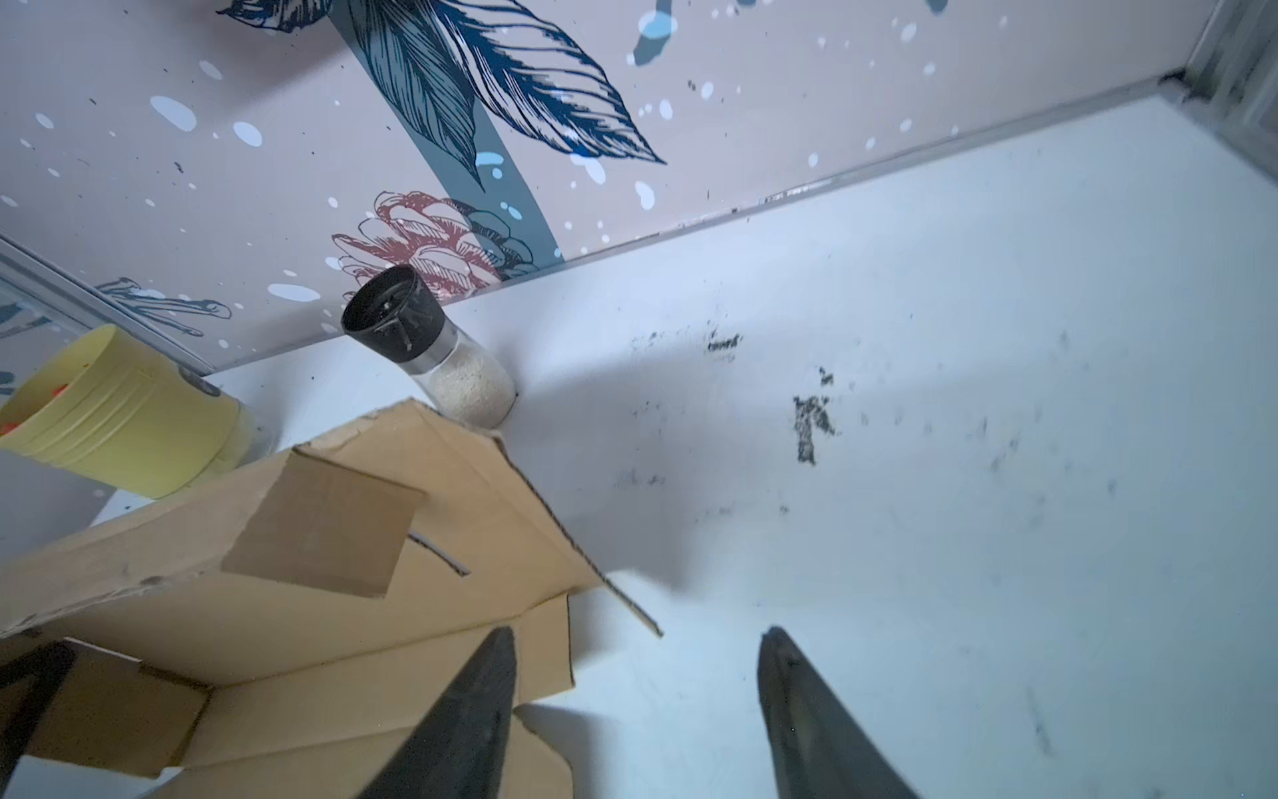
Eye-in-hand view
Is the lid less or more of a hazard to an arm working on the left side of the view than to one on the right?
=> more
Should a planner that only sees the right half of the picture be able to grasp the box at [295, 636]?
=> no
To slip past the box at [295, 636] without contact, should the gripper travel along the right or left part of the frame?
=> right
